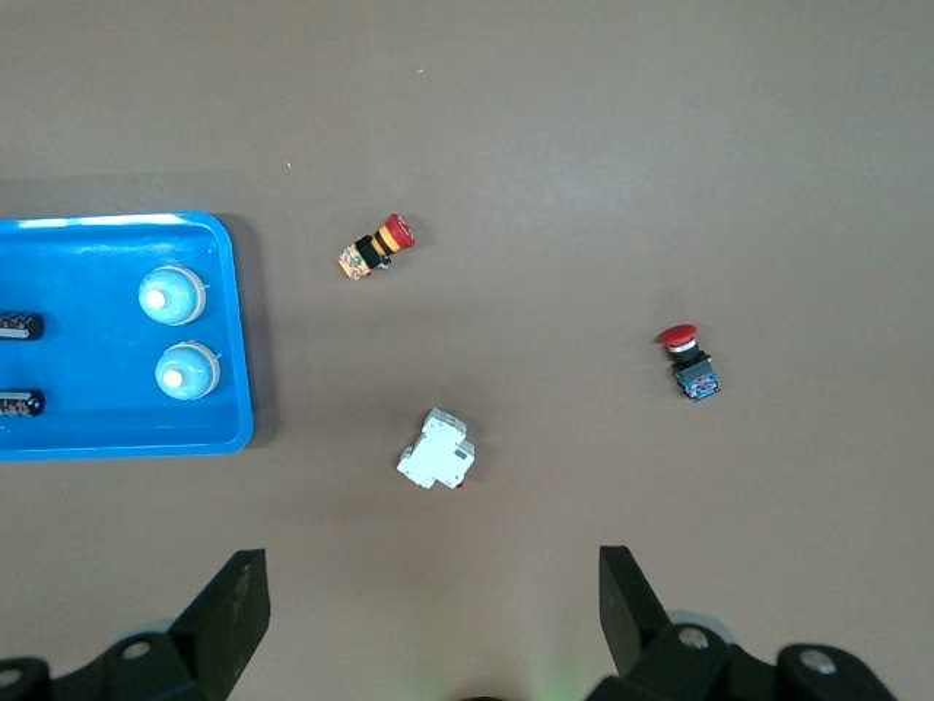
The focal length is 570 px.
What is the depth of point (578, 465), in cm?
65.5
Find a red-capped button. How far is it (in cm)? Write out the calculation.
Location: (682, 335)
Opposite edges: (664, 343), (696, 327)
Apparent size = sqrt((696 - 664)^2 + (343 - 327)^2) = 36 px
Real size ≈ 3.6 cm
Distance = focal length * real size / apparent size = 570 * 3.6 / 36 = 57.0 cm
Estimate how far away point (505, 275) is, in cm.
61.2
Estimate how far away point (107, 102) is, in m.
0.583
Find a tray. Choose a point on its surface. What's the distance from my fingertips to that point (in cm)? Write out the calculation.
Where the fingertips would meet: pixel (433, 558), depth ≈ 16.4 cm
Tray: pixel (76, 269), depth ≈ 61.6 cm
Forward = object depth - fingertip depth = 61.6 - 16.4 = 45.2 cm
Right of the fingertips ≈ -42.3 cm
Down from the fingertips ≈ -15.2 cm
Straight-line distance = sqrt(forward^2 + right^2 + down^2) = sqrt(45.2^2 + (-42.3)^2 + (-15.2)^2) = 63.7 cm
